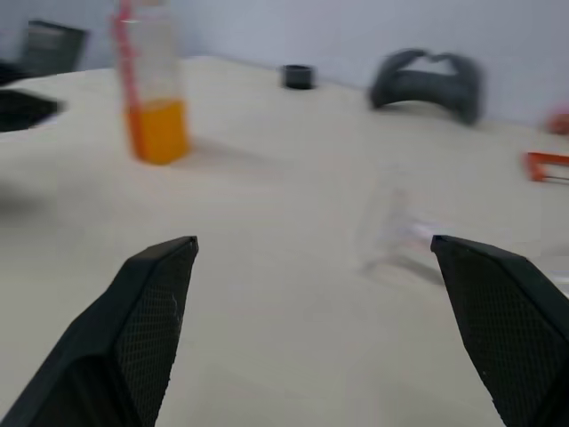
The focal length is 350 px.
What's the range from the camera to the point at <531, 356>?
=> 6.3 cm
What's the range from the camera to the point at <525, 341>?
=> 6.4 cm
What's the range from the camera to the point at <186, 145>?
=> 40.3 cm
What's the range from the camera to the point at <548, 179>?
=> 42.4 cm
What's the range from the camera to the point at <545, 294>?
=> 6.5 cm
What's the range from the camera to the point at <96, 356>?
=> 5.4 cm
